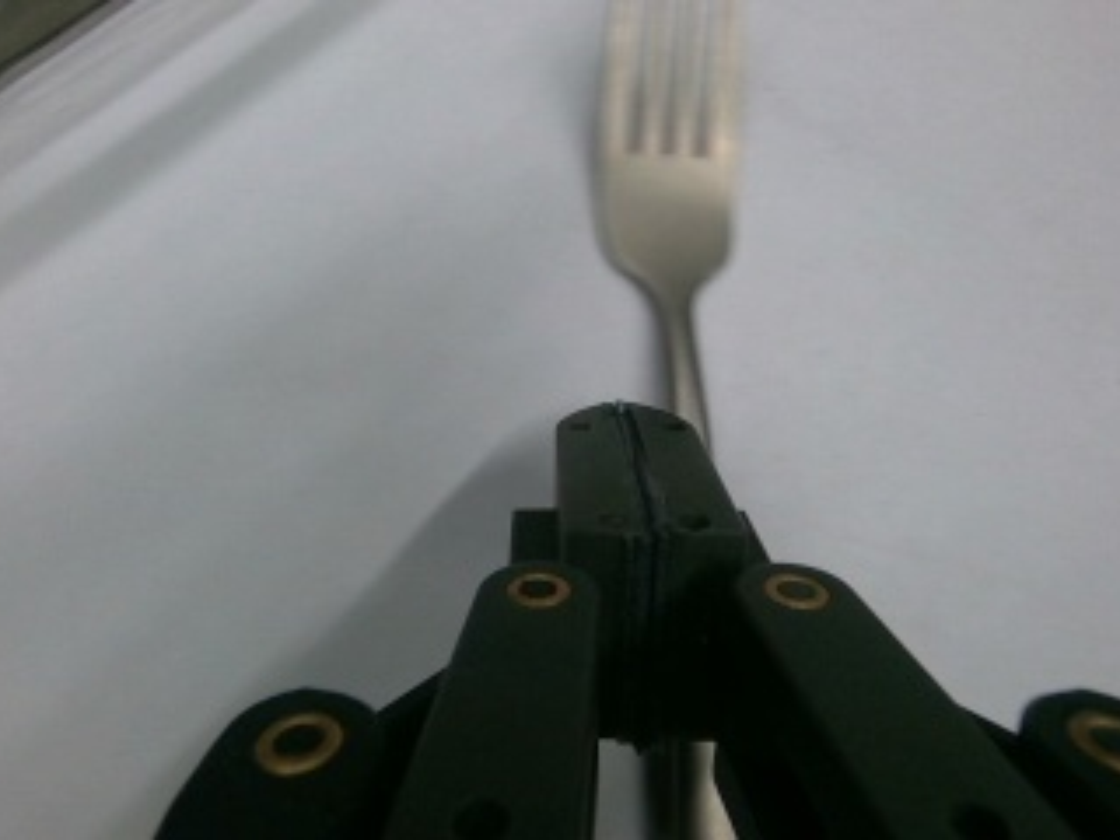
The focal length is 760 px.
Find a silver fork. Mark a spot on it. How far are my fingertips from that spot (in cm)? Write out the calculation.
Where the fingertips would meet: pixel (622, 463), depth ≈ 11.2 cm
Silver fork: pixel (670, 120), depth ≈ 13.5 cm
Forward = object depth − fingertip depth = 13.5 − 11.2 = 2.3 cm
Right of the fingertips ≈ 1.1 cm
Down from the fingertips ≈ -6.0 cm
Total distance = √(forward² + right² + down²) = √(2.3² + 1.1² + (-6.0)²) = 6.5 cm
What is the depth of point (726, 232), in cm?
12.8
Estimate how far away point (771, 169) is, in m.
0.134
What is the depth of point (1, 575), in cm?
10.3
